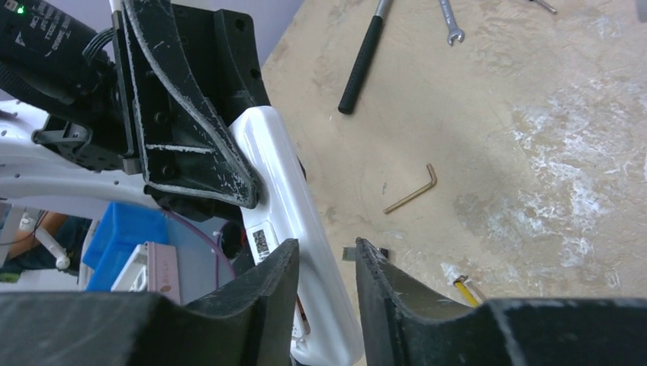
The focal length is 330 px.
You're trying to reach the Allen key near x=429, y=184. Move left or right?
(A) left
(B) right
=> B
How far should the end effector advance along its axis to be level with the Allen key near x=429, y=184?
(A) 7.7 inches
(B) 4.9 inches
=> B
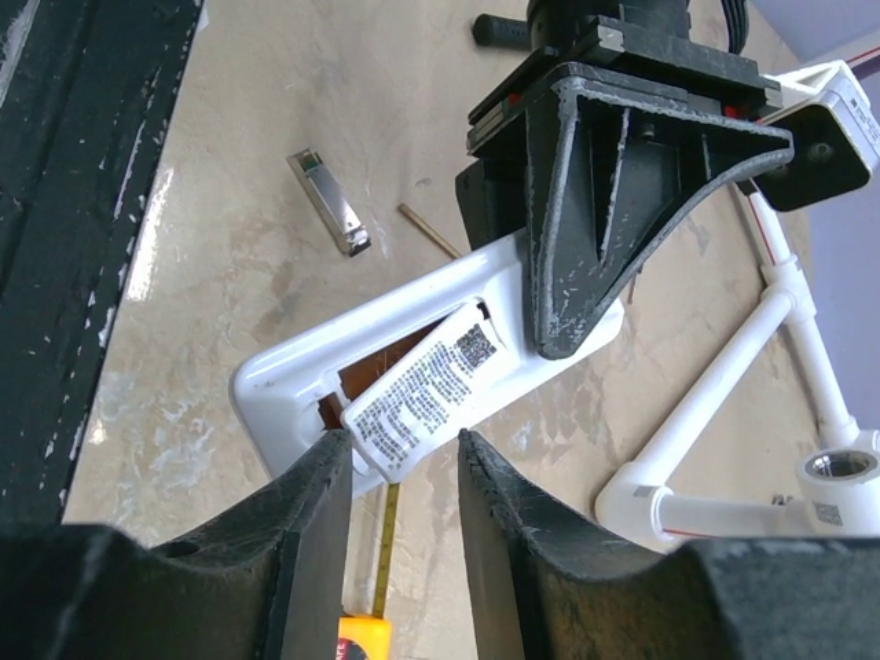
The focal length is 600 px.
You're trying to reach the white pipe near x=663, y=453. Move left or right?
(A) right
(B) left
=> A
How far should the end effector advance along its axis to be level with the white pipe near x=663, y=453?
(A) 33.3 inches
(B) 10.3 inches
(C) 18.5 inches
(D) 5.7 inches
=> D
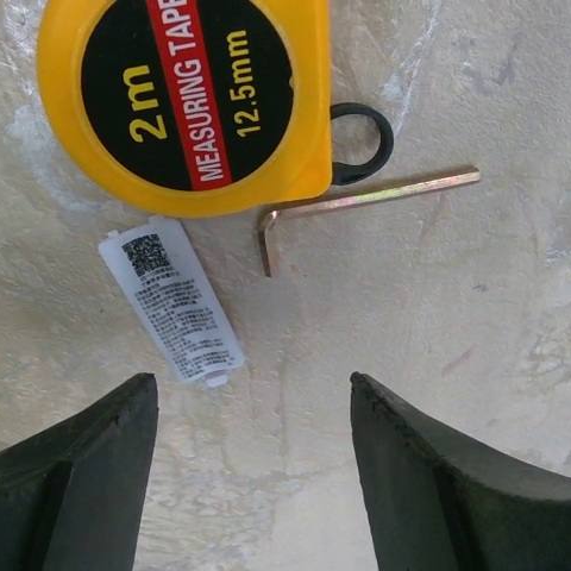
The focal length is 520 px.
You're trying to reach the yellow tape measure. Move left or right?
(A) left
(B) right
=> A
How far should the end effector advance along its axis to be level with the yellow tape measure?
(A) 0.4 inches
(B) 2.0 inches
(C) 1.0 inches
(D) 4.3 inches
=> A
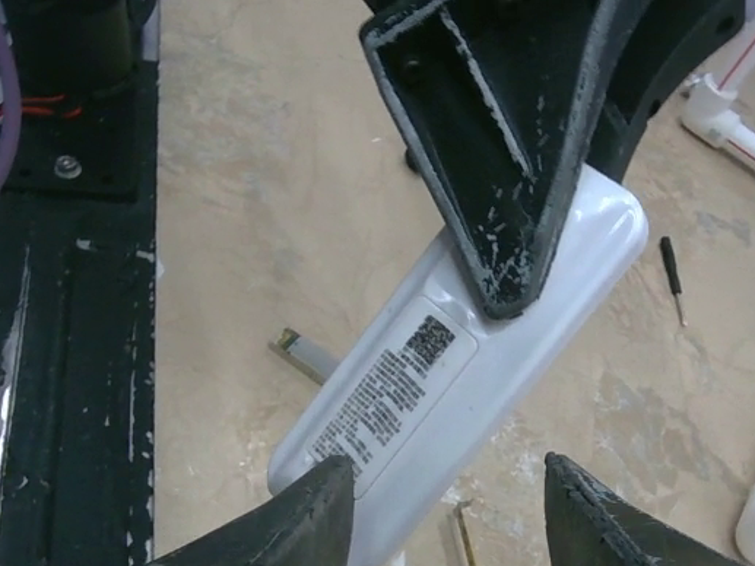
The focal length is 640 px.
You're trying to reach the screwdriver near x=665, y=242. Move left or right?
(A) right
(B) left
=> A
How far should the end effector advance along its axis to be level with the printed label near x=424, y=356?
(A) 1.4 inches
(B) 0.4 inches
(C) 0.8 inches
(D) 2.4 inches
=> A
